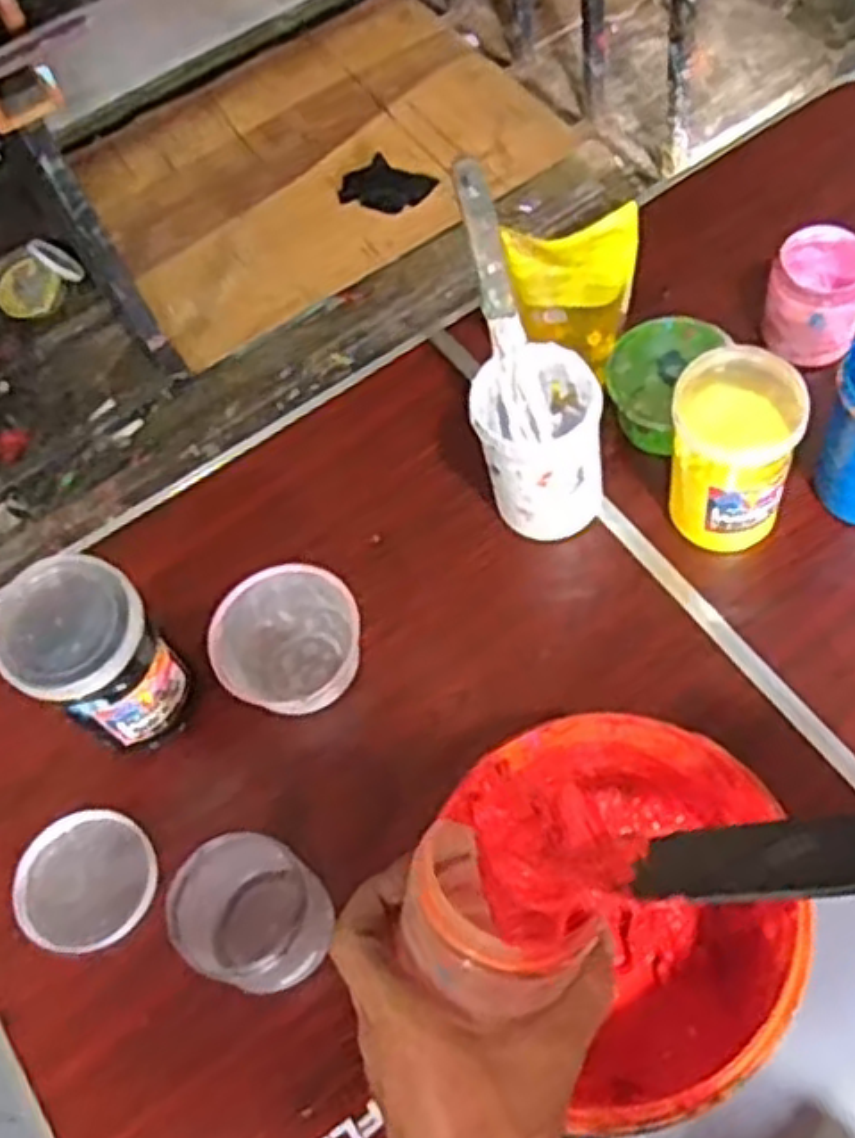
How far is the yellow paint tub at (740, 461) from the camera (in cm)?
85.5
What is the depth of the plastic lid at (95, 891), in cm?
78.7
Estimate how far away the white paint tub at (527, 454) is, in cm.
86.4
